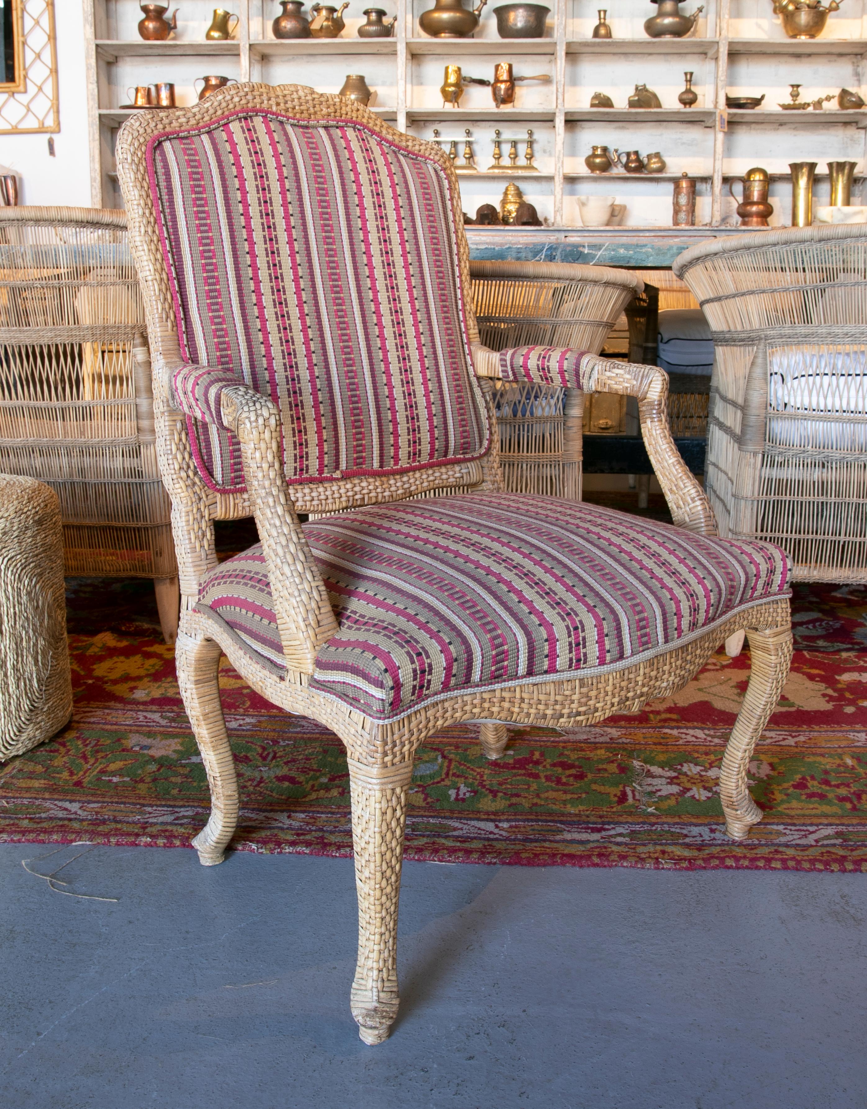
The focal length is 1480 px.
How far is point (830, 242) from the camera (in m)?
2.46
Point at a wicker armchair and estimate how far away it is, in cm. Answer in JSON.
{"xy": [370, 430], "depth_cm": 208.8}
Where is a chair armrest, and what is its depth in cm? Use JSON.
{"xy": [268, 505], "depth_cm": 170.6}
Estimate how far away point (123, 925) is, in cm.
193.4
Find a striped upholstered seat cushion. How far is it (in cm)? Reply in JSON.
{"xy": [492, 596], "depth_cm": 169.8}
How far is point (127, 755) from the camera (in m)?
2.40
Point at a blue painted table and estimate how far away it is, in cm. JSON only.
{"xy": [591, 244], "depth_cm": 378.0}
